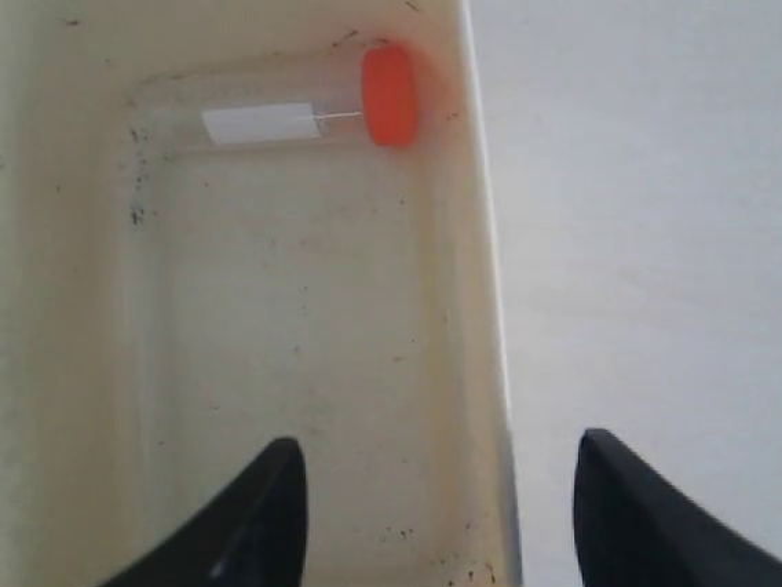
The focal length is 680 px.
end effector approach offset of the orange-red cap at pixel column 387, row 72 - 159 mm
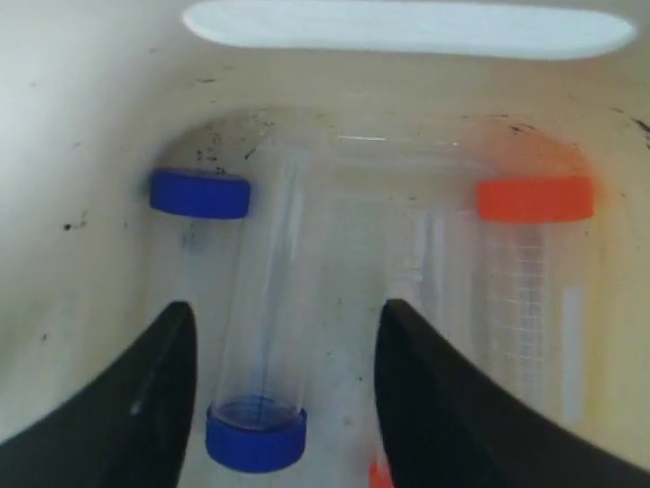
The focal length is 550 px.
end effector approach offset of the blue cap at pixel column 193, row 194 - 72 mm
